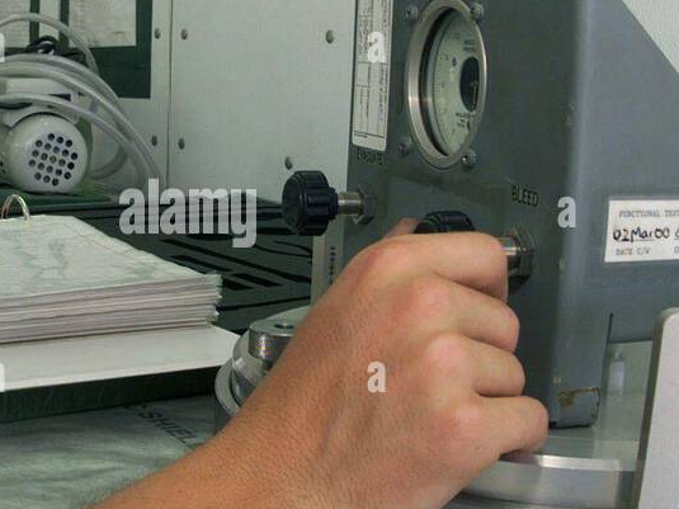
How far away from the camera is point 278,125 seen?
5.92 feet

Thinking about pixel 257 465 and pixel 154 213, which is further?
pixel 154 213

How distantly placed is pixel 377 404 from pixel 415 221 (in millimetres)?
211

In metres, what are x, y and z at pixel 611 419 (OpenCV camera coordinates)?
(0.15, 0.09, 0.67)

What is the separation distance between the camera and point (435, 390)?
53 cm

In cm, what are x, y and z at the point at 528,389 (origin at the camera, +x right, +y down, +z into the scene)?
(10, 8, 66)

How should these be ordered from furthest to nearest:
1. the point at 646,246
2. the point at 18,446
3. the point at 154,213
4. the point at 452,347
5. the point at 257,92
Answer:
1. the point at 257,92
2. the point at 154,213
3. the point at 18,446
4. the point at 646,246
5. the point at 452,347

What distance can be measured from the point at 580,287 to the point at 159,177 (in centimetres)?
148

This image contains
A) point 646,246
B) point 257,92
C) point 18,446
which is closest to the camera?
point 646,246

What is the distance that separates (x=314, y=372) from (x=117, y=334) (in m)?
0.37

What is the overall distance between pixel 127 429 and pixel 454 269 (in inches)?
14.3

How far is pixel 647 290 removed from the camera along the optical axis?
66 centimetres

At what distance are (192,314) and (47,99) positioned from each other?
3.30 ft

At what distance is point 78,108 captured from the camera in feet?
6.06

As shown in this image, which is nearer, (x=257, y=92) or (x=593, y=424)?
(x=593, y=424)

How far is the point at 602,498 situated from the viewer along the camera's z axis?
0.58 m

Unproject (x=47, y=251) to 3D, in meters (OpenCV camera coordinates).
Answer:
(-0.27, 0.00, 1.03)

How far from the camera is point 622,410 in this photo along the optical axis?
27.2 inches

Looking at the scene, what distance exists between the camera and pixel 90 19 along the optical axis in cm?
234

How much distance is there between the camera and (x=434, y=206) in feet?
2.38

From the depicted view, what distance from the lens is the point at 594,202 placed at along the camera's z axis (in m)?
0.63

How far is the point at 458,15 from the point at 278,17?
1133 millimetres

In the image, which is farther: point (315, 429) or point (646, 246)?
point (646, 246)
